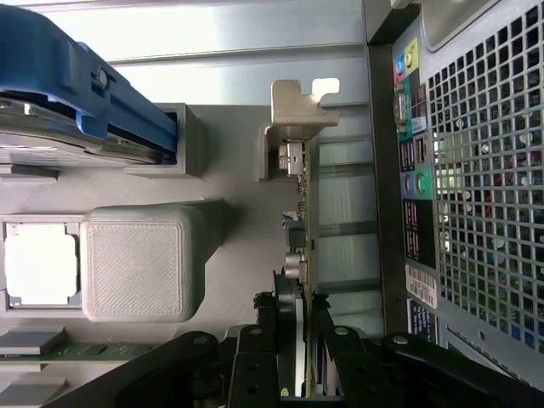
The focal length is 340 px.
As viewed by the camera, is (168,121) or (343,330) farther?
(168,121)

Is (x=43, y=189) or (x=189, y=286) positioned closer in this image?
(x=189, y=286)

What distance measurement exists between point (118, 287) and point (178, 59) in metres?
0.185

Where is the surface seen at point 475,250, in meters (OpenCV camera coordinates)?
(0.087, 0.018, 0.141)

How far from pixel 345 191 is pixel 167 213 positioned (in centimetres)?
16.3

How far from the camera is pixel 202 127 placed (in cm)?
21.3

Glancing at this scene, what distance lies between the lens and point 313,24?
0.219 meters

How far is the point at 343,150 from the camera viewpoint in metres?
0.224

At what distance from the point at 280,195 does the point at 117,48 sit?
146 millimetres

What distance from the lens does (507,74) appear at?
0.115 meters

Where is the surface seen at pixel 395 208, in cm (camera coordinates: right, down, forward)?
(7.8, 0.0, 21.0)

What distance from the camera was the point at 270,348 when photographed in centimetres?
9.4

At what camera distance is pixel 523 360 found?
0.118 metres

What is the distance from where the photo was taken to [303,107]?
4.60 inches

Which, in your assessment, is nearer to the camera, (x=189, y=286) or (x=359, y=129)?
(x=189, y=286)

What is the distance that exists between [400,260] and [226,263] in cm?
11.2

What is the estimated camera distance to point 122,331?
0.222 metres

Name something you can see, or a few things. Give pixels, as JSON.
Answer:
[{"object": "gpu", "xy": [308, 212]}]
